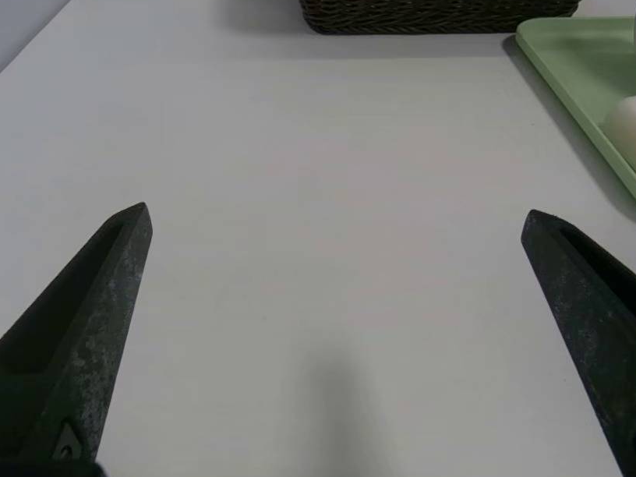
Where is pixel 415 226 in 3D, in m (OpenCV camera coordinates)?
(0.050, -0.006, 0.262)

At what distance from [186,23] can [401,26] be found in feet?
0.663

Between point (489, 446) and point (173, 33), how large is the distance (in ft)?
1.400

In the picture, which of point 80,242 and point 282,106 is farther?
point 282,106

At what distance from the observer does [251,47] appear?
0.430 meters

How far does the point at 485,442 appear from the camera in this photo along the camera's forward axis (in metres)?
0.180

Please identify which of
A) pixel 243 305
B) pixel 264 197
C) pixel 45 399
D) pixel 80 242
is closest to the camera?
pixel 45 399

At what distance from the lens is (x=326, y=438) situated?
0.180 meters

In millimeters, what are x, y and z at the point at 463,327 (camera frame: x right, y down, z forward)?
(61, 38, 216)

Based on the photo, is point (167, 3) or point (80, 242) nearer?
point (80, 242)

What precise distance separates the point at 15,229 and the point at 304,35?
0.298 metres

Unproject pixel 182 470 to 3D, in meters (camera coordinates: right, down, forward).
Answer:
(-0.047, 0.080, 0.172)

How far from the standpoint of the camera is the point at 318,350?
0.208m

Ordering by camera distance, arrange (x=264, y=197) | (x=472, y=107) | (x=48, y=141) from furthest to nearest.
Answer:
1. (x=472, y=107)
2. (x=48, y=141)
3. (x=264, y=197)

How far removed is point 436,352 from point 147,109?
0.265 m

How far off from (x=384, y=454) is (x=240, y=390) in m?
0.059

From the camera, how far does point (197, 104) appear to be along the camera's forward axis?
35.9cm

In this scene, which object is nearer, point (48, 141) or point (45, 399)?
point (45, 399)

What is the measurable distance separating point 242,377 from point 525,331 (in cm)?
11.9

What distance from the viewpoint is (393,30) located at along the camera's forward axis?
1.458ft

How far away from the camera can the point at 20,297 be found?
0.748ft

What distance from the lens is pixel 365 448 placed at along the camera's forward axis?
17.8 cm

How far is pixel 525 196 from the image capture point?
280mm
